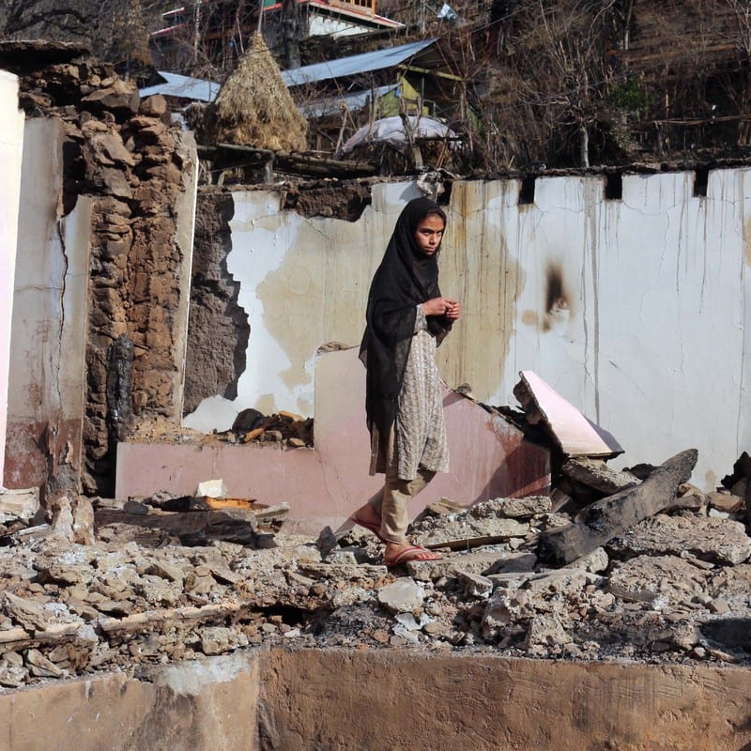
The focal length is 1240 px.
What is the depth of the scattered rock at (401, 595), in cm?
464.8
